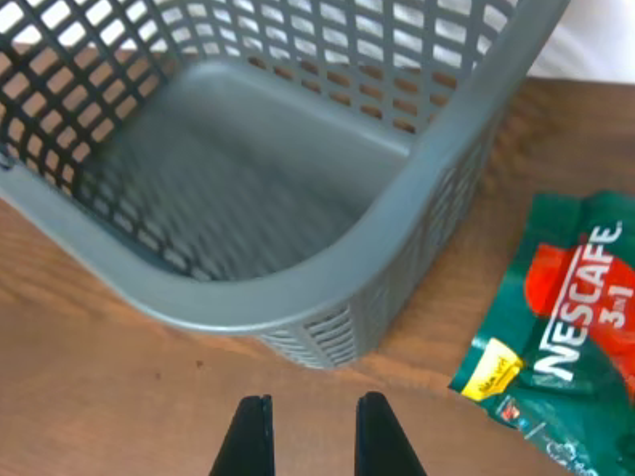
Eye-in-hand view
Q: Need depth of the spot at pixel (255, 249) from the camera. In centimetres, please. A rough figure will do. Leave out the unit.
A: 47
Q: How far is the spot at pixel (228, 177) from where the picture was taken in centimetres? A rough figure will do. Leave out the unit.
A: 51
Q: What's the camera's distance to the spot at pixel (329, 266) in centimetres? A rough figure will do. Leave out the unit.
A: 17
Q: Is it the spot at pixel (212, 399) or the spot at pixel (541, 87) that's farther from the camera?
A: spot at pixel (541, 87)
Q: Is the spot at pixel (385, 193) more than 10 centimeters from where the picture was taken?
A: yes
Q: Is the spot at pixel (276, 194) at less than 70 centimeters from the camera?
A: yes
